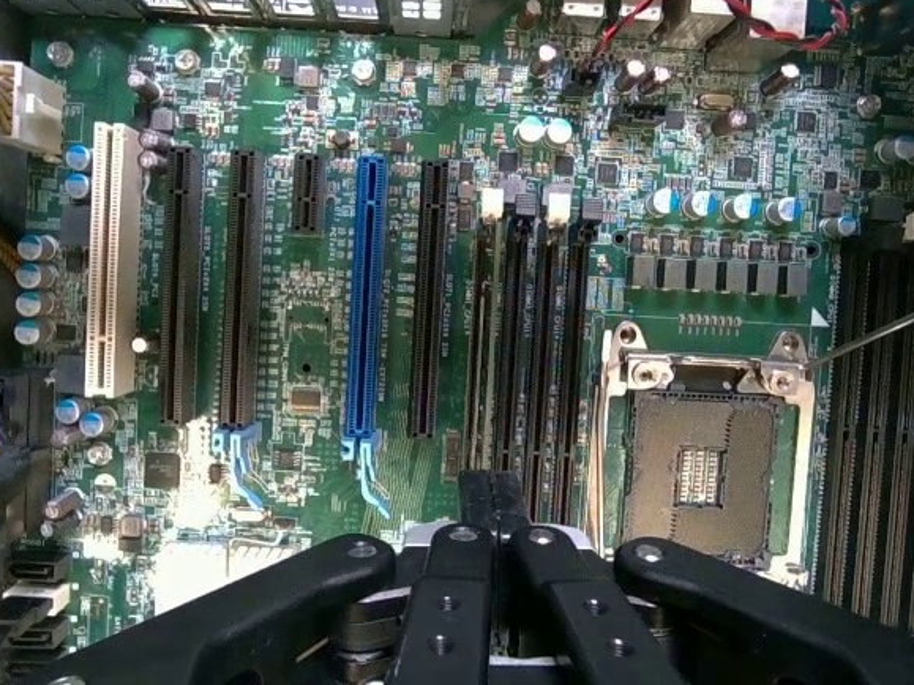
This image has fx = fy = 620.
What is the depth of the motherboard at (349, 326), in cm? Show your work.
True size ≈ 26.4 cm
Edge pixels: (52, 333), (833, 317)
Size in the image = √((833 − 52)² + (333 − 317)²) = 781 px
Depth = focal length × true size ÷ size in the image = 620 × 26.4 ÷ 781 = 21.0 cm
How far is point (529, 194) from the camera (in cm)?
19.0
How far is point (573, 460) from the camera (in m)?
0.21
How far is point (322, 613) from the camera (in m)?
0.09
